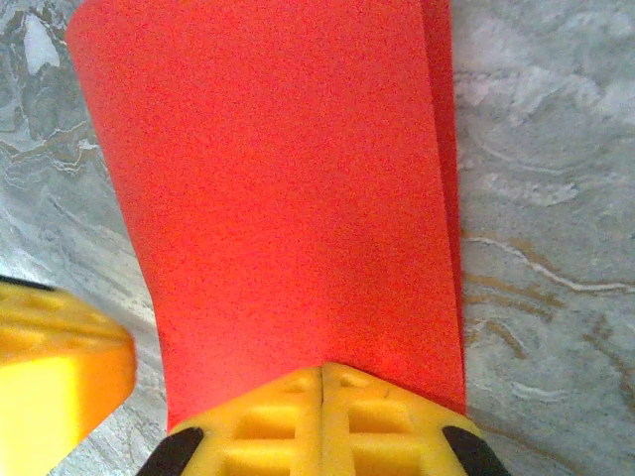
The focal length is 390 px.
estimated depth of point (196, 18): 8.6cm
point (179, 307) depth: 11.8cm
point (367, 193) camera distance: 7.5cm
distance camera to point (20, 389): 8.3cm
point (436, 225) distance to camera: 7.0cm
camera range to point (148, 453): 15.7cm
point (373, 61) depth estimate: 6.8cm
true distance point (367, 193) to point (148, 453): 14.9cm
